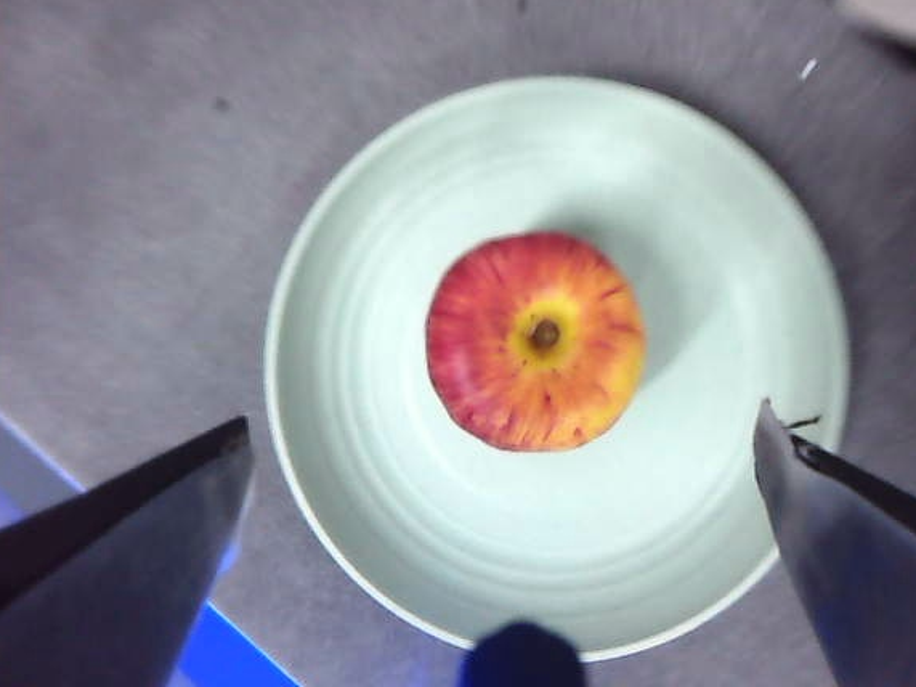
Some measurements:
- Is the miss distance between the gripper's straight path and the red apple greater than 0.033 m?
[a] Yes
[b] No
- b
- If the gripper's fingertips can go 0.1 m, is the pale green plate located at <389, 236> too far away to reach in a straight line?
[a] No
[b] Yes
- b
